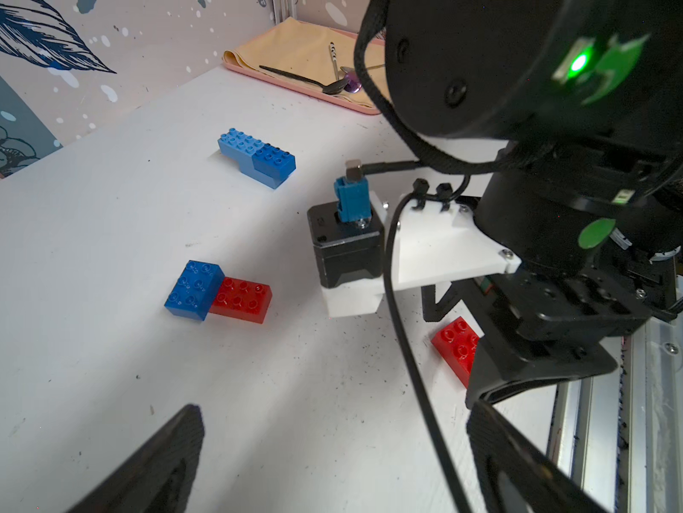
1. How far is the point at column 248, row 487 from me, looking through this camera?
0.215m
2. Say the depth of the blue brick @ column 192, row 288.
0.266m
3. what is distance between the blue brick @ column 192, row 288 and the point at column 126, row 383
0.094m
